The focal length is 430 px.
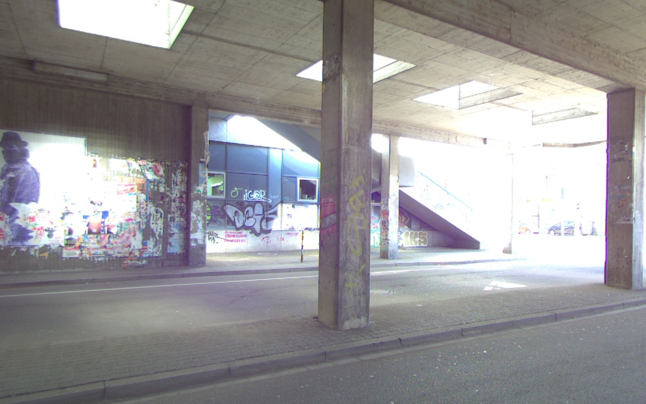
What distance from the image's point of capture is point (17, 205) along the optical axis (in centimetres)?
1059

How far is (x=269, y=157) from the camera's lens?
17502 millimetres

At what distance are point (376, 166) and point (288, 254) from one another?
4.57 metres

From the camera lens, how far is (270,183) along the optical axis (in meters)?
17.5

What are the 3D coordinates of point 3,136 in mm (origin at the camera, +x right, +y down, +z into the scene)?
(-7536, -1476, 10480)

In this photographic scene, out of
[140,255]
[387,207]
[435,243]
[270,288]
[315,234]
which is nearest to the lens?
[315,234]

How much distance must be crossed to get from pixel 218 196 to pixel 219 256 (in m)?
2.77

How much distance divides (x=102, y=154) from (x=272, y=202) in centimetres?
713

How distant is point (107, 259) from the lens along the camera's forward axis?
1148 centimetres

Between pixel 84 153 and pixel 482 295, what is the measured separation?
10.1 metres

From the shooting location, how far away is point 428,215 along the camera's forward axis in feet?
67.2

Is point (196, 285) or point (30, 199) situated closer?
point (196, 285)

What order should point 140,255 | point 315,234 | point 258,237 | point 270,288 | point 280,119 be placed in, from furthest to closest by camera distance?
point 258,237 > point 280,119 > point 140,255 > point 270,288 > point 315,234

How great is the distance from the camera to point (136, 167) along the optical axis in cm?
1190

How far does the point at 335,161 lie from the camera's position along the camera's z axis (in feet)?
17.1

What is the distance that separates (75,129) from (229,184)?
20.3 ft

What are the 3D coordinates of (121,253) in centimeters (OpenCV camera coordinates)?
(-540, 135, 1167)

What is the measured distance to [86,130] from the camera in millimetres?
11304

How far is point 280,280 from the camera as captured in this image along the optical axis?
1012cm

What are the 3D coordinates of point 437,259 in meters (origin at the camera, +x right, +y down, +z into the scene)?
(4.23, 2.04, 15.63)

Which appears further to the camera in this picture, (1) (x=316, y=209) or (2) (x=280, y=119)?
(2) (x=280, y=119)

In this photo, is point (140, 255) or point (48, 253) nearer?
point (48, 253)

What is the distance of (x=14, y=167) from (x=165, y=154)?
11.2 feet
